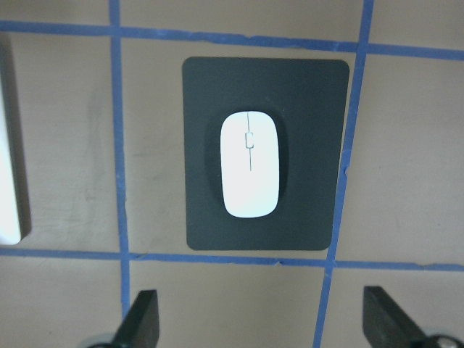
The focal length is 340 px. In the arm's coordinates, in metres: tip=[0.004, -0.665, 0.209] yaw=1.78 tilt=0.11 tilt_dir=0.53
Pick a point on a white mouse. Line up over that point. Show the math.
White mouse: pixel (249, 133)
Going straight down, the gripper lands at: (239, 192)
Error right in the picture ≈ 0.011 m
Error up in the picture ≈ 0.059 m
Picture right, in the arm's axes = (cos(yaw), sin(yaw)) = (cos(1.78), sin(1.78)) = (-0.208, 0.978)
Picture up, in the arm's axes = (-sin(yaw), cos(yaw)) = (-0.978, -0.208)
Move = error right * picture right + error up * picture up = 0.011 * (-0.208, 0.978) + 0.059 * (-0.978, -0.208) = (-0.060, -0.002) m
Target = tip + move = (0.004, -0.665) + (-0.060, -0.002) = (-0.056, -0.667) m
Length of the move = sqrt((-0.060)^2 + (-0.002)^2) = 0.060 m
Lined up before moving (within 0.02 m)? 0.060 >= 0.02, so no
